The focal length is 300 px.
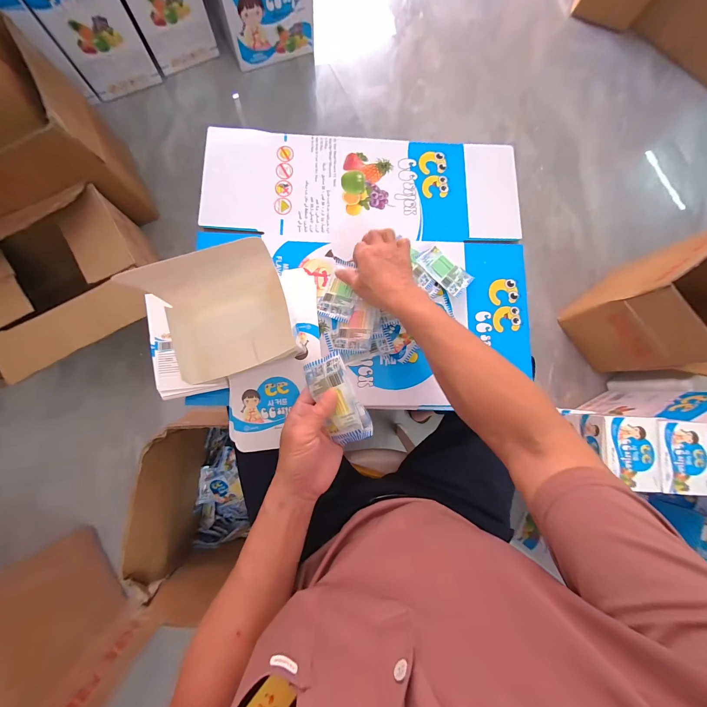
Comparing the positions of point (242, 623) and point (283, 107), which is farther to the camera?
point (283, 107)

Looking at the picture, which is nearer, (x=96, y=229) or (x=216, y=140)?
(x=216, y=140)

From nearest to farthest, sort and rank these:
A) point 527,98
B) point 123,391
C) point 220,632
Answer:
point 220,632, point 123,391, point 527,98

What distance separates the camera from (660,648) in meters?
0.169

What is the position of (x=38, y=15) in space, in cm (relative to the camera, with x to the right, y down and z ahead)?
(-82.4, -88.3, 78.9)

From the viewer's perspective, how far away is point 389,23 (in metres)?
1.158

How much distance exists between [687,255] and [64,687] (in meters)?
1.758

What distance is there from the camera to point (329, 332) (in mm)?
512

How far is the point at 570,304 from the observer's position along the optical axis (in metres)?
1.213

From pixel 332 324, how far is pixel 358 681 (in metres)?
0.416

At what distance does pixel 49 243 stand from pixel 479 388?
3.331 feet

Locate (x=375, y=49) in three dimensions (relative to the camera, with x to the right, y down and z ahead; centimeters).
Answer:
(8.7, -121.1, 120.1)

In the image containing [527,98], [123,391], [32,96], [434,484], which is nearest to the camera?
[434,484]

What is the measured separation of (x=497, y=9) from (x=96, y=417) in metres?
2.165

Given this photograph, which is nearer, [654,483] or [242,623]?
[242,623]

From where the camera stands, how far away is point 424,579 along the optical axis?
27.9 centimetres

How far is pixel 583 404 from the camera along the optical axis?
1095mm

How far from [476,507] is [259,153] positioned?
2.336 feet

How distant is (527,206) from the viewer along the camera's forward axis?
3.877 ft

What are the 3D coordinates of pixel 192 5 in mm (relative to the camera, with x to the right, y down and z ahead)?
(-496, -1070, 927)

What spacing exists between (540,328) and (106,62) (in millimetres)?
1667

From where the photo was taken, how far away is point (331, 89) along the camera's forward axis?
1.105 meters

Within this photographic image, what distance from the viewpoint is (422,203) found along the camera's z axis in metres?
0.557
